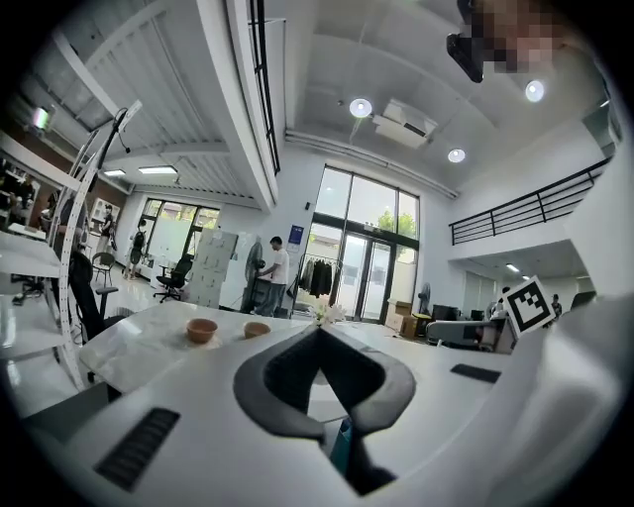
Operator: Locate any bowls and estimate the distance from the camera (metres).
Robot: <201, 328>, 0.45 metres
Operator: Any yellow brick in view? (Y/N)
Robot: N
